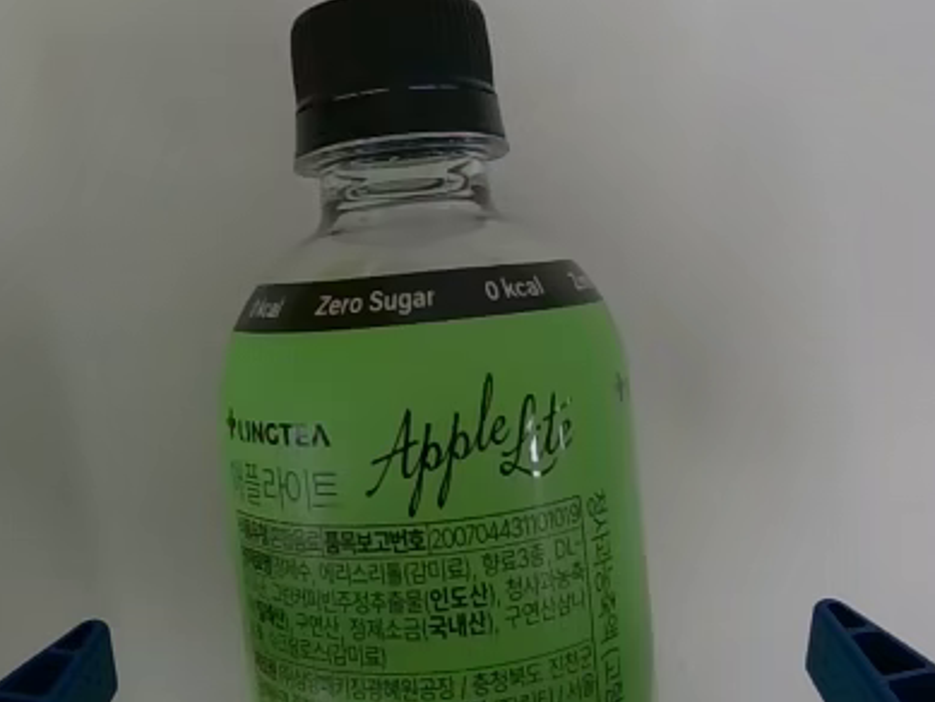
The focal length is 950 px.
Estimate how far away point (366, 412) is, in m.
0.117
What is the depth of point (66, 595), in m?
0.175
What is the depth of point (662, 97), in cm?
18.2
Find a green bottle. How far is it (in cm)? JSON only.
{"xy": [455, 628], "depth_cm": 11.8}
